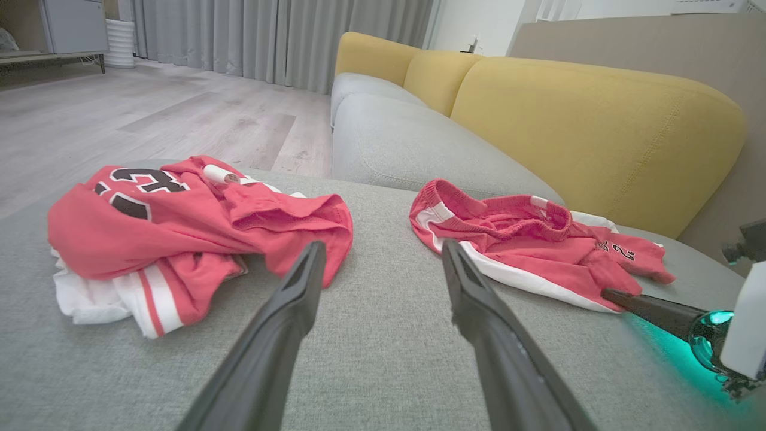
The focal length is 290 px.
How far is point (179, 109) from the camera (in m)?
1.722
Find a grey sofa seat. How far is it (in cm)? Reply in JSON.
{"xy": [403, 147], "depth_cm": 71.5}
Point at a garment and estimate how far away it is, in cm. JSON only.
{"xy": [552, 250], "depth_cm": 29.5}
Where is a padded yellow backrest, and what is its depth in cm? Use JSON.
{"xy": [626, 135], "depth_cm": 65.9}
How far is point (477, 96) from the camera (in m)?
1.349
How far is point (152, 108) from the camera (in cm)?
164.1
